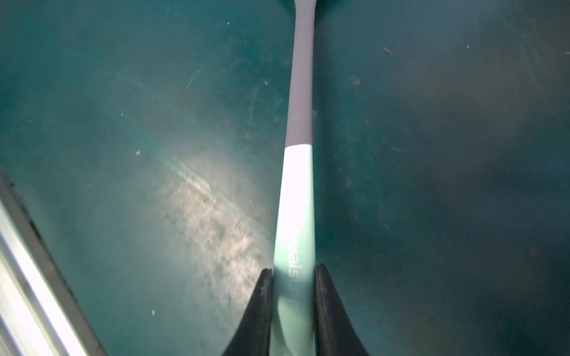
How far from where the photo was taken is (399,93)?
14.9 cm

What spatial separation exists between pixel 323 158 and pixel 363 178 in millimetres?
32

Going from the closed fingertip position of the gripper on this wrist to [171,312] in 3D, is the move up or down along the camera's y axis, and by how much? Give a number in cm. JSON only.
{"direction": "down", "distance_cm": 5.0}

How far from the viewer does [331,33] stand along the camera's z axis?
0.153m

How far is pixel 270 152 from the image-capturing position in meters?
0.150

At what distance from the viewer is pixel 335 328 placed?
6.2 cm

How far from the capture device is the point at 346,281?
5.64 inches

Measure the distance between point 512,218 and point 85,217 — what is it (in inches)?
12.42

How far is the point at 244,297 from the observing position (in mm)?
145

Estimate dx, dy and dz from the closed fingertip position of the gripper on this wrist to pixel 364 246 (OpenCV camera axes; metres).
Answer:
(0.057, 0.003, 0.049)

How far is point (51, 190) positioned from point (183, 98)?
12.4 cm

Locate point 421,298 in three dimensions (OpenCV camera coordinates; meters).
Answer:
(0.096, 0.087, 0.141)

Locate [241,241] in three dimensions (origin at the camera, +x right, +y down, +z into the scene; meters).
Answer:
(-0.033, 0.052, 0.148)

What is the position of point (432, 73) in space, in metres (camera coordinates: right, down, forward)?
(0.110, -0.065, 0.149)

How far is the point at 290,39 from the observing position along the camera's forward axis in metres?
0.154

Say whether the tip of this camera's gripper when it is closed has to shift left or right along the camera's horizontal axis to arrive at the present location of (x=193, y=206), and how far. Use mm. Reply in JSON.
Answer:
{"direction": "left", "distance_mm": 70}

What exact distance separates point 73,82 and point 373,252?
0.865ft

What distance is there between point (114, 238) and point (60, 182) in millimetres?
60

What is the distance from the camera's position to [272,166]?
150mm

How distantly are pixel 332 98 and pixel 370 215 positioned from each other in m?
0.086

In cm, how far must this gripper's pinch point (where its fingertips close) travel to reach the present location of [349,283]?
7.1

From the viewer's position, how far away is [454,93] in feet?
0.485
